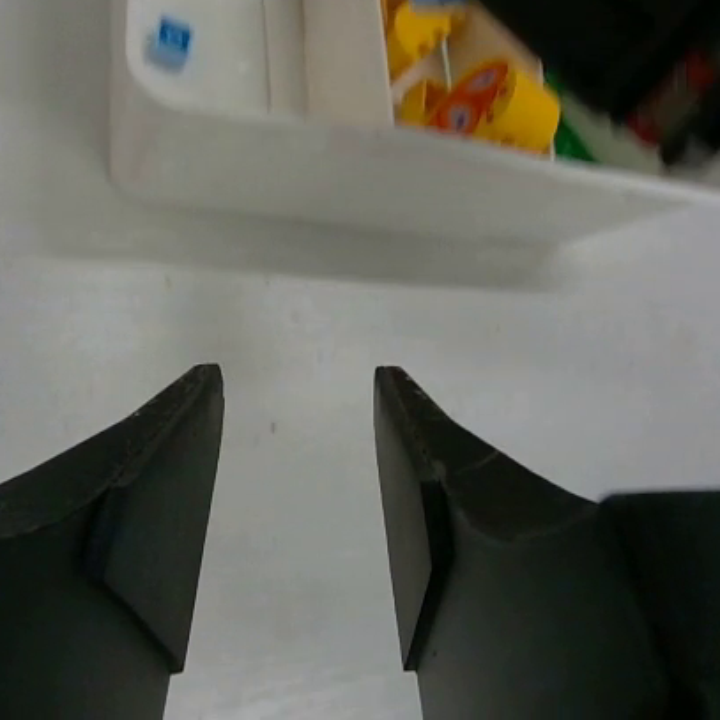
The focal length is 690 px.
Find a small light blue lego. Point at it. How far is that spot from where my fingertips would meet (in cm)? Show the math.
Where the fingertips would meet: at (307, 381), depth ≈ 14.9 cm
Small light blue lego: at (167, 46), depth ≈ 29.5 cm
Ahead = object depth - fingertip depth = 29.5 - 14.9 = 14.6 cm
Right of the fingertips ≈ -6.6 cm
Down from the fingertips ≈ -12.7 cm
Straight-line distance = √(ahead² + right² + down²) = √(14.6² + (-6.6)² + (-12.7)²) = 20.4 cm
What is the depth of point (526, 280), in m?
0.376
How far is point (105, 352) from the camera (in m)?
0.261
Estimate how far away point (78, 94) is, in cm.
28.1
